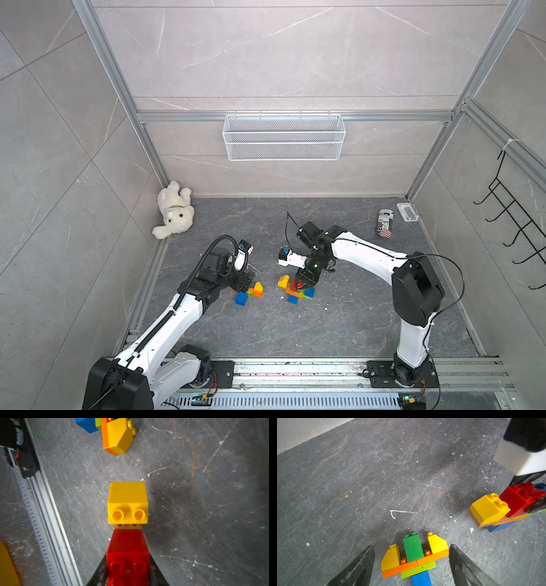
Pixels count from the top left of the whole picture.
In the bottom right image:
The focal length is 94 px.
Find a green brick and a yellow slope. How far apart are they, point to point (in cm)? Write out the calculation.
Green brick: at (413, 547), depth ≈ 17.4 cm
Yellow slope: at (489, 507), depth ≈ 14.2 cm
Gap across the image ≈ 13.5 cm
Depth gap = 17.4 − 14.2 = 3.2 cm
Total distance = √(gap across the image² + depth gap²) = √(13.5² + 3.2²) = 13.9 cm
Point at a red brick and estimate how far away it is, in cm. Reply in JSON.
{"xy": [518, 499], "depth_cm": 13.6}
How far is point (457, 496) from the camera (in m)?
0.237
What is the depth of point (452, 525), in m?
0.215
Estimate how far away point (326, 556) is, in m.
0.205
